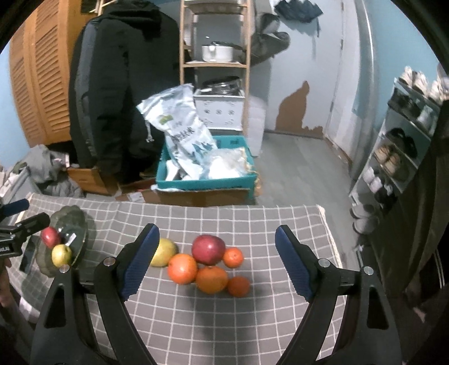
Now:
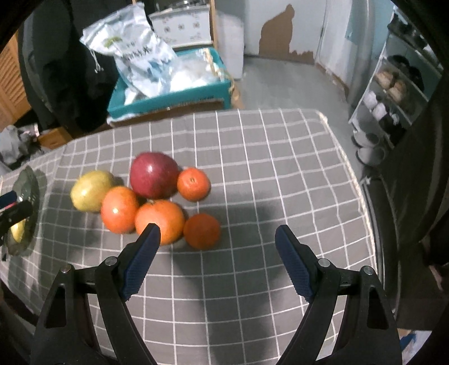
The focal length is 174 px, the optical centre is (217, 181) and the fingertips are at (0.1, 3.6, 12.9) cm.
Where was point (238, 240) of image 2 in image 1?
[259, 292]
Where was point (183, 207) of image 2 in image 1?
[226, 271]
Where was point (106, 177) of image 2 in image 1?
[172, 245]
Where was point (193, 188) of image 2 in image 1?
[235, 260]
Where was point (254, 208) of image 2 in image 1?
[269, 274]
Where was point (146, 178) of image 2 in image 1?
[208, 252]
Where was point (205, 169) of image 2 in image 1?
[240, 247]
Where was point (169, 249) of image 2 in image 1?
[213, 296]
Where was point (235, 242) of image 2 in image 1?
[257, 294]
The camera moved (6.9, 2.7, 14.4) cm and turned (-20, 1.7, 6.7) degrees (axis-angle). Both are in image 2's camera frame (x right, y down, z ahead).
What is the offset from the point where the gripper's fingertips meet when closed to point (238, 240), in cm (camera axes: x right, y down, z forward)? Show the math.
Same point in image 1: (259, 292)
Lens distortion: too large to triangulate
Depth ~ 21.9 cm
Right of the camera ~ 2.8 cm
Down from the camera ~ 7.7 cm
Offset = (right, down, depth) - fingertips = (2.8, 7.7, 21.9) - (0.1, 3.6, 12.9) = (2.7, 4.1, 9.0) cm
Between the fingers? no
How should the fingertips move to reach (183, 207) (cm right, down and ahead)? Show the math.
Same point in image 1: (226, 271)
Lens distortion: too large to triangulate
Depth ~ 24.5 cm
Right of the camera = (x - centre x) * depth / focal length = (183 - 217) * 24.5 / 174 = -4.8 cm
Down from the camera = (y - centre y) * depth / focal length = (207 - 181) * 24.5 / 174 = 3.7 cm
Offset = (right, down, depth) - fingertips = (-4.8, 3.7, 24.5) - (0.1, 3.6, 12.9) = (-4.9, 0.1, 11.6) cm
Between the fingers? no
